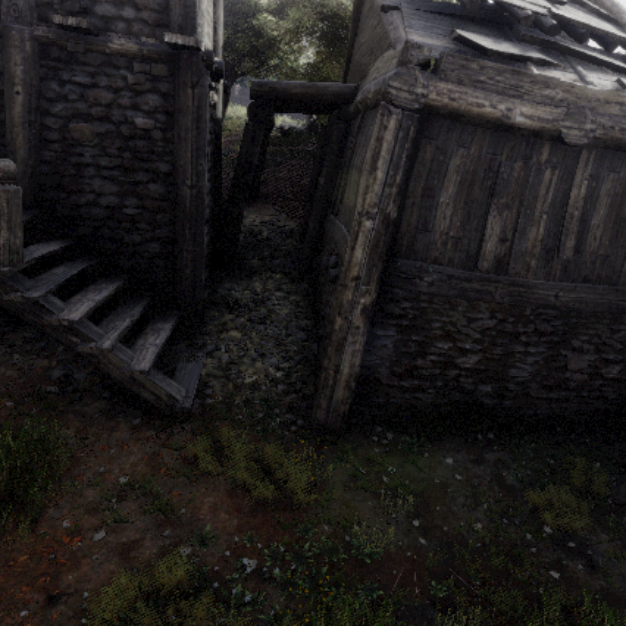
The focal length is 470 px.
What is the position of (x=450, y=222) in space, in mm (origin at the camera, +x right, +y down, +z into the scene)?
(1984, -1313, 6446)

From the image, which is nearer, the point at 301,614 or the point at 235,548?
the point at 301,614

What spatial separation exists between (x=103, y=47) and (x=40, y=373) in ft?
16.7

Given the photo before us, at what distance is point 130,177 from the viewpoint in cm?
810

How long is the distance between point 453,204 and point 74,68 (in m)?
6.29

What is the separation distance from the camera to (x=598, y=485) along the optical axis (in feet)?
21.0

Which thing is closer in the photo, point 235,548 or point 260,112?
point 235,548

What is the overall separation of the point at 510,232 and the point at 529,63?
2505mm

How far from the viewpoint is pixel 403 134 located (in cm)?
579

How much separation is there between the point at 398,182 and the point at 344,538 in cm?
426

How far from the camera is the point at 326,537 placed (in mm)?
5485

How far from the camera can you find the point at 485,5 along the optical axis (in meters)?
7.70

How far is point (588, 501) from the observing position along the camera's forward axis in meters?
6.19

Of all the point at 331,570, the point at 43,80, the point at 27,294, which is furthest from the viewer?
the point at 43,80

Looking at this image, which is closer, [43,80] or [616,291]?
[616,291]

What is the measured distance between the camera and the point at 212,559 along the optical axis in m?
5.16

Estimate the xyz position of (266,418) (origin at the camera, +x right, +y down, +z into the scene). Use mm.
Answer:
(-623, 1471, 7193)

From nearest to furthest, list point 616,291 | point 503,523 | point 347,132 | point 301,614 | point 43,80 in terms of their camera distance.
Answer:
point 301,614 < point 503,523 < point 616,291 < point 43,80 < point 347,132

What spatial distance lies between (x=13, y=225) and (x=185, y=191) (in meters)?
2.64

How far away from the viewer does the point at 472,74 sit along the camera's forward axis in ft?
19.1

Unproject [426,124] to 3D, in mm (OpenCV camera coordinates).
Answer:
(1569, -2598, 6038)

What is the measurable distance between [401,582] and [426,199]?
454cm

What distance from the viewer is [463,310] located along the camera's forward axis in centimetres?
683
